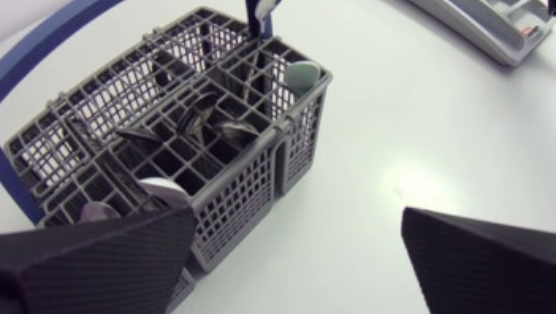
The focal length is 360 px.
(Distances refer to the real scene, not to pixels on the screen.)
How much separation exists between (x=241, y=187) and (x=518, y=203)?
29.6 centimetres

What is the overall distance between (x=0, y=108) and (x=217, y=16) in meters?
0.350

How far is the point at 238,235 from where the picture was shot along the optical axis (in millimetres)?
292

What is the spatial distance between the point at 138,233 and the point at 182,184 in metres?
0.145

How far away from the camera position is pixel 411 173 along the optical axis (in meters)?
0.348

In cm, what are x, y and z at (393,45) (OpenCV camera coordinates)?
(16.1, -15.4, 46.4)

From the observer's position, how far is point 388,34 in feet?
1.570

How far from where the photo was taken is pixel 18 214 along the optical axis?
0.307 meters

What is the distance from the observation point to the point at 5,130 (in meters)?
0.367

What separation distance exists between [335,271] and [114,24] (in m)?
0.462

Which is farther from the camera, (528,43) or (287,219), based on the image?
(528,43)

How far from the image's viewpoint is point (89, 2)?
0.145 m

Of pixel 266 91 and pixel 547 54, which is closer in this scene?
pixel 266 91

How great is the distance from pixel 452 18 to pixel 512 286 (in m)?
0.531

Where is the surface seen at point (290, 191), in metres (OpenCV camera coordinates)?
(0.012, 0.032, 0.338)

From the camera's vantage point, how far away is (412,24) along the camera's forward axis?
0.497m

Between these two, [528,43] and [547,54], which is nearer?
[528,43]

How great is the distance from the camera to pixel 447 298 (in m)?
0.078

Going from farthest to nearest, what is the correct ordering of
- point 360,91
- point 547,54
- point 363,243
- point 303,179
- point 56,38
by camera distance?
point 547,54 > point 360,91 > point 303,179 > point 363,243 > point 56,38

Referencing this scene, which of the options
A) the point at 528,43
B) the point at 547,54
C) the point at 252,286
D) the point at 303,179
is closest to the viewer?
the point at 252,286

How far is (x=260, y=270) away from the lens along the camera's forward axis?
0.964 feet

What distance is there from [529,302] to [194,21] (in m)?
0.317

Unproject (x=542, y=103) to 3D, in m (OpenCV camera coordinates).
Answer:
(0.379, -0.068, 0.410)
